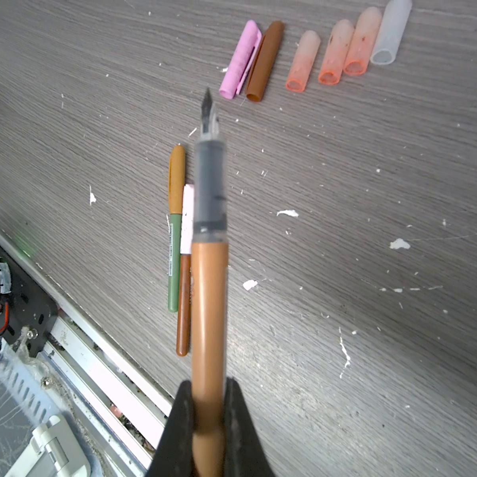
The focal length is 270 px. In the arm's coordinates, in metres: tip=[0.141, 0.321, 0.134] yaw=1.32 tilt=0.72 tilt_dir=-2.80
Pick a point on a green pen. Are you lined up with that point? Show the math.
Green pen: pixel (172, 289)
Going straight down, the gripper lands at: (206, 393)
Error right in the picture ≈ -0.086 m
Error up in the picture ≈ 0.026 m
Picture right, in the arm's axes = (cos(yaw), sin(yaw)) = (cos(1.32), sin(1.32)) = (0.248, 0.969)
Picture up, in the arm's axes = (-sin(yaw), cos(yaw)) = (-0.969, 0.248)
Move = error right × picture right + error up × picture up = -0.086 × (0.248, 0.969) + 0.026 × (-0.969, 0.248) = (-0.047, -0.077) m
Goal = tip + move = (0.141, 0.321) + (-0.047, -0.077) = (0.094, 0.244) m
Distance to move = √((-0.047)² + (-0.077)²) = 0.090 m
Lined up (within 0.02 m)? 0.090 ≥ 0.02, so no
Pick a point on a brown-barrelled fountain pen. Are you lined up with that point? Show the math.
Brown-barrelled fountain pen: pixel (206, 297)
Going straight down, the gripper lands at: (206, 393)
Error right in the picture ≈ 0.009 m
Error up in the picture ≈ 0.033 m
Picture right, in the arm's axes = (cos(yaw), sin(yaw)) = (cos(1.32), sin(1.32)) = (0.248, 0.969)
Picture up, in the arm's axes = (-sin(yaw), cos(yaw)) = (-0.969, 0.248)
Move = error right × picture right + error up × picture up = 0.009 × (0.248, 0.969) + 0.033 × (-0.969, 0.248) = (-0.030, 0.017) m
Goal = tip + move = (0.141, 0.321) + (-0.030, 0.017) = (0.111, 0.338) m
Distance to move = √((-0.030)² + 0.017²) = 0.034 m
Lined up (within 0.02 m)? 0.034 ≥ 0.02, so no
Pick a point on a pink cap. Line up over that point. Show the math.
Pink cap: pixel (240, 60)
Going straight down, the gripper lands at: (206, 393)
Error right in the picture ≈ -0.020 m (measured in the arm's xy plane; from this camera angle, the point appears right of the landing spot)
Error up in the picture ≈ 0.202 m
Picture right, in the arm's axes = (cos(yaw), sin(yaw)) = (cos(1.32), sin(1.32)) = (0.248, 0.969)
Picture up, in the arm's axes = (-sin(yaw), cos(yaw)) = (-0.969, 0.248)
Move = error right × picture right + error up × picture up = -0.020 × (0.248, 0.969) + 0.202 × (-0.969, 0.248) = (-0.201, 0.031) m
Goal = tip + move = (0.141, 0.321) + (-0.201, 0.031) = (-0.060, 0.352) m
Distance to move = √((-0.201)² + 0.031²) = 0.203 m
Lined up before moving (within 0.02 m)? 0.203 ≥ 0.02, so no
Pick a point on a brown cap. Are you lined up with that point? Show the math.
Brown cap: pixel (266, 60)
Going straight down, the gripper lands at: (206, 393)
Error right in the picture ≈ 0.001 m
Error up in the picture ≈ 0.196 m
Picture right, in the arm's axes = (cos(yaw), sin(yaw)) = (cos(1.32), sin(1.32)) = (0.248, 0.969)
Picture up, in the arm's axes = (-sin(yaw), cos(yaw)) = (-0.969, 0.248)
Move = error right × picture right + error up × picture up = 0.001 × (0.248, 0.969) + 0.196 × (-0.969, 0.248) = (-0.190, 0.050) m
Goal = tip + move = (0.141, 0.321) + (-0.190, 0.050) = (-0.049, 0.371) m
Distance to move = √((-0.190)² + 0.050²) = 0.196 m
Lined up (within 0.02 m)? 0.196 ≥ 0.02, so no
